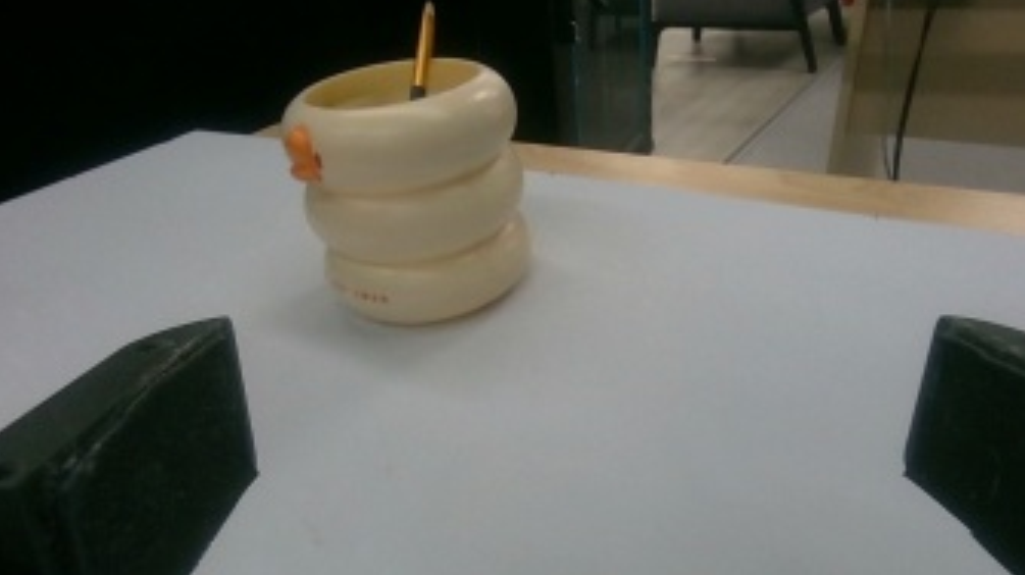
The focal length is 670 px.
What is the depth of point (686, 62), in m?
3.320
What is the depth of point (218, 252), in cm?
40.9
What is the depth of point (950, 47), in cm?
123.8
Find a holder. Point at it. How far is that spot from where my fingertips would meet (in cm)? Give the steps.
Where the fingertips would meet: at (584, 396), depth ≈ 11.2 cm
Holder: at (408, 209), depth ≈ 27.4 cm
Forward = object depth − fingertip depth = 27.4 − 11.2 = 16.2 cm
Right of the fingertips ≈ -5.9 cm
Down from the fingertips ≈ -6.7 cm
Distance = √(forward² + right² + down²) = √(16.2² + (-5.9)² + (-6.7)²) = 18.5 cm
